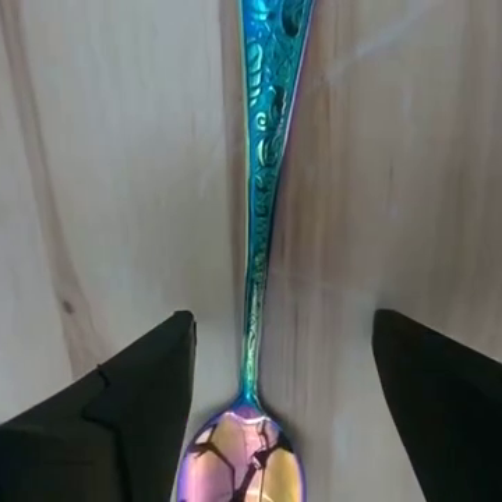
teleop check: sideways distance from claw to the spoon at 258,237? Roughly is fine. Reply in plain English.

About 8mm to the left.

